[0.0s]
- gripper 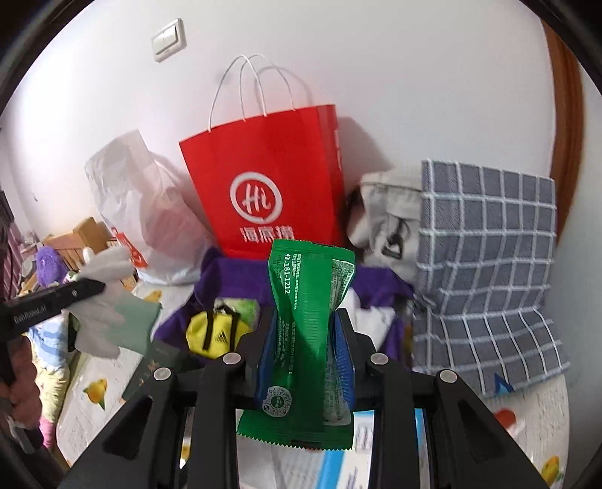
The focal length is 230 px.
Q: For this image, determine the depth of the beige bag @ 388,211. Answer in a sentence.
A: The beige bag @ 388,211 has a depth from the camera of 31.7 cm.
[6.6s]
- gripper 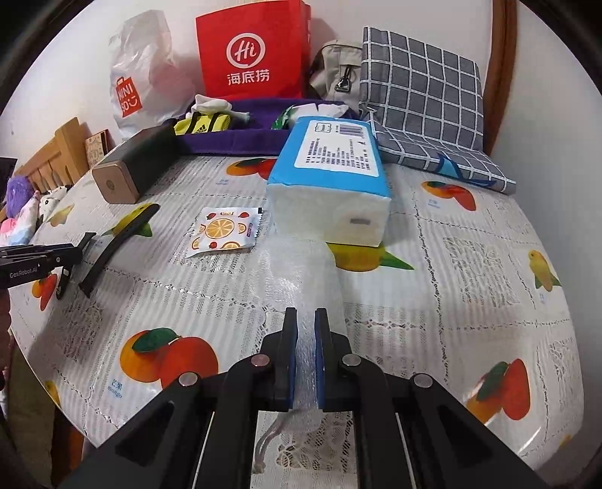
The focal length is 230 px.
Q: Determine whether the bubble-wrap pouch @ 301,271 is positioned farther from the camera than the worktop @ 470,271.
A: No
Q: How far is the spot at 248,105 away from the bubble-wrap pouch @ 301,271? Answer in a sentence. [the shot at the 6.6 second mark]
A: The direct distance between the spot at 248,105 and the bubble-wrap pouch @ 301,271 works out to 44.1 cm.
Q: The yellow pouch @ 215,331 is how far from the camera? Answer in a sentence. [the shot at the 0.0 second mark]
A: The yellow pouch @ 215,331 lies at roughly 31.1 cm from the camera.
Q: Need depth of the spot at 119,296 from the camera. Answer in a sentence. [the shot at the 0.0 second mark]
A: The range from the camera to the spot at 119,296 is 18.0 cm.
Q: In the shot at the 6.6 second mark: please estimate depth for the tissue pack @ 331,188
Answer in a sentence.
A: The range from the camera to the tissue pack @ 331,188 is 15.1 cm.
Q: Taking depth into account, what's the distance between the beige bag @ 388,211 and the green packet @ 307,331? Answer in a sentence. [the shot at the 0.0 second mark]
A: The distance from the beige bag @ 388,211 to the green packet @ 307,331 is 26.3 cm.
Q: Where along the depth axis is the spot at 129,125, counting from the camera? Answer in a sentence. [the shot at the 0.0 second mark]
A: Relative to the camera, the spot at 129,125 sits at a depth of 39.9 cm.
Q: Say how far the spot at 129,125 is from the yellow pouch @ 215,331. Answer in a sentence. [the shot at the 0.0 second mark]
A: The distance of the spot at 129,125 from the yellow pouch @ 215,331 is about 56.4 cm.
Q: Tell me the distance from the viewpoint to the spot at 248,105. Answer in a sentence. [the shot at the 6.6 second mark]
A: The distance between the lens and the spot at 248,105 is 40.8 cm.
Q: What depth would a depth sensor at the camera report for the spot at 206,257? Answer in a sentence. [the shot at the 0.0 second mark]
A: The z-distance from the camera to the spot at 206,257 is 43.6 cm.
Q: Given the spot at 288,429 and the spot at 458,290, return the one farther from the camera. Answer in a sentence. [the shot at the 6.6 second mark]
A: Comparing the spot at 458,290 and the spot at 288,429, the more distant object is the spot at 458,290.
